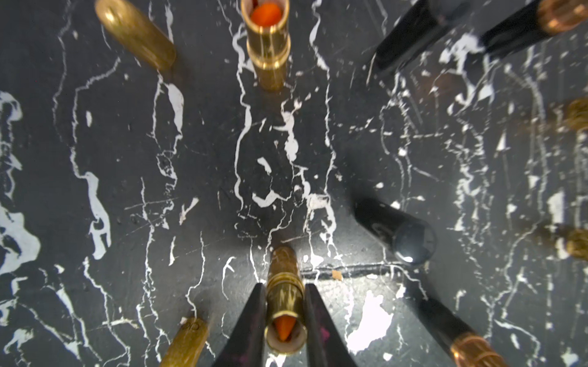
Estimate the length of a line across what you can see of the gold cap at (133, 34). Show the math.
True span ≈ 1.7 cm
Edges: (123, 45), (148, 18)
Span in pixels = √((148 − 123)² + (45 − 18)²) = 37 px
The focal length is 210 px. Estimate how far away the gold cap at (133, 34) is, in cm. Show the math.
Depth = focal length × true span ÷ span in pixels = 210 × 1.7 ÷ 37 = 9.6 cm
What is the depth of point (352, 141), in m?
0.130
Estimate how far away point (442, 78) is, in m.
0.129
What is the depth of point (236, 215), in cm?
13.2
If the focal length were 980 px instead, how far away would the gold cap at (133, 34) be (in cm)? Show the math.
Depth = focal length × true span ÷ span in pixels = 980 × 1.7 ÷ 37 = 45.0 cm
